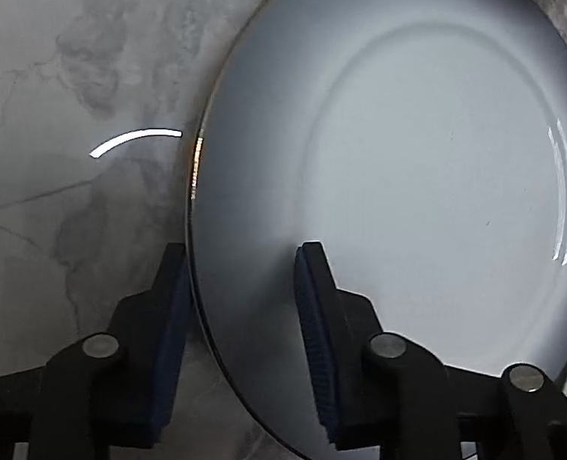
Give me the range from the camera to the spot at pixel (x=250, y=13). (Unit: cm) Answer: 14.7 cm
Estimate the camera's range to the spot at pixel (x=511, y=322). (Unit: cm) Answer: 19.3 cm
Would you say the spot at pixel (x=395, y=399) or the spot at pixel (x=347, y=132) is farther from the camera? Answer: the spot at pixel (x=347, y=132)
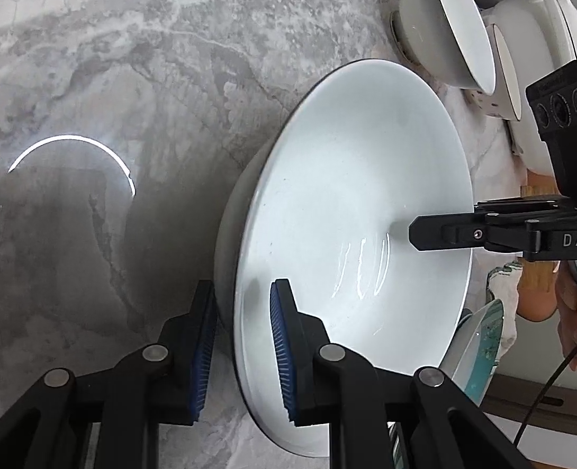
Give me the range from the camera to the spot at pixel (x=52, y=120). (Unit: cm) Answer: 9.4 cm
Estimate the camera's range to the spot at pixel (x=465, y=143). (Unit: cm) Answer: 34.5 cm
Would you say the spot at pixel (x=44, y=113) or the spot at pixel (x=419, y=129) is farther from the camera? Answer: the spot at pixel (x=419, y=129)
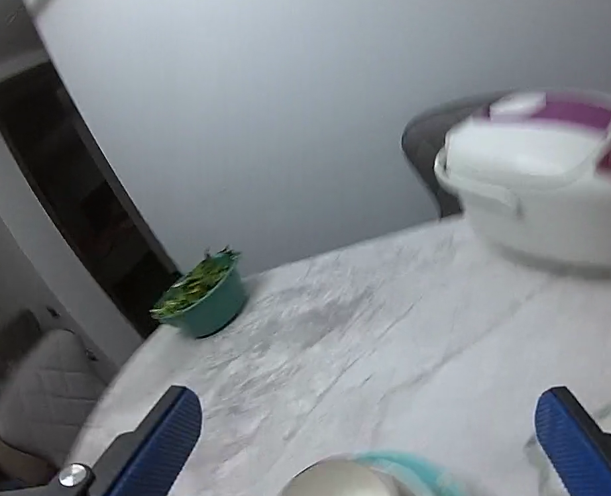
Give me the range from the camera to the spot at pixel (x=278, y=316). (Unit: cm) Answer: 75.1 cm
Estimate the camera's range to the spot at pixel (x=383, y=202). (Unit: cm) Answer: 120.7 cm
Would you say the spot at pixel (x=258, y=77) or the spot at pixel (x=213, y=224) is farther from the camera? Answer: the spot at pixel (x=213, y=224)
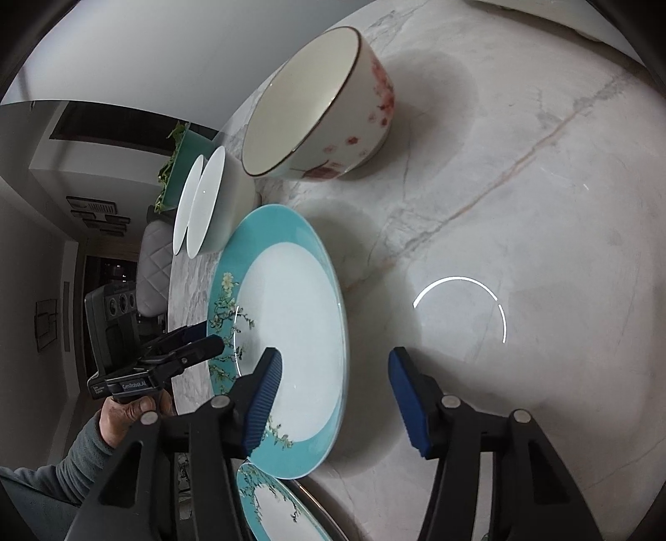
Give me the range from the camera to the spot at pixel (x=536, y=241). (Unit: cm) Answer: 8.4 cm
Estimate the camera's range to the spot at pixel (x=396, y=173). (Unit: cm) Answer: 14.2 cm
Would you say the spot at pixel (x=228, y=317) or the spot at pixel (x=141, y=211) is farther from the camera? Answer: the spot at pixel (x=141, y=211)
